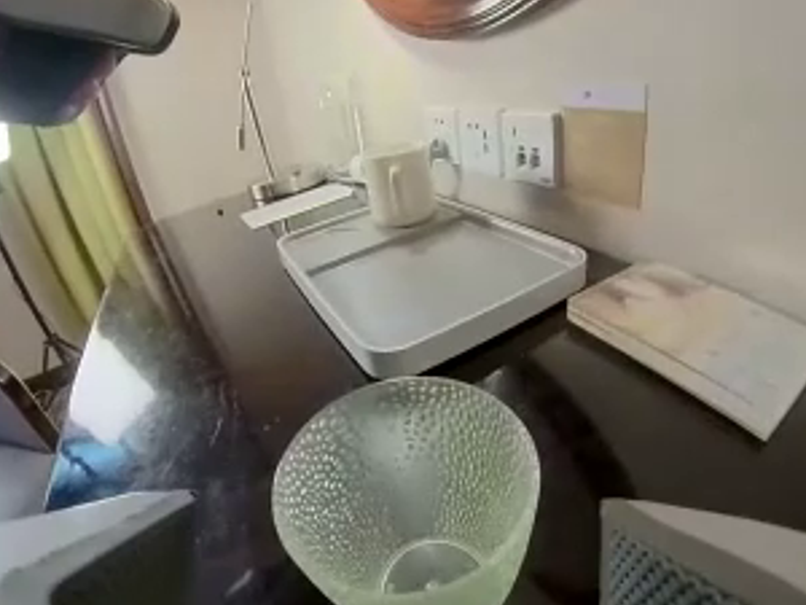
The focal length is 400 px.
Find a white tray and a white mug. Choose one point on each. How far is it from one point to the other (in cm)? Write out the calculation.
White tray: at (409, 299), depth ≈ 36.5 cm
White mug: at (398, 176), depth ≈ 46.3 cm
Offset across the image ≈ 14.7 cm
Depth offset = 46.3 - 36.5 = 9.8 cm
Total distance = √(offset across the image² + depth offset²) = √(14.7² + 9.8²) = 17.7 cm
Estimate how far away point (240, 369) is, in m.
0.33
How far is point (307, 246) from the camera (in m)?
0.50
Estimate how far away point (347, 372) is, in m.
0.30
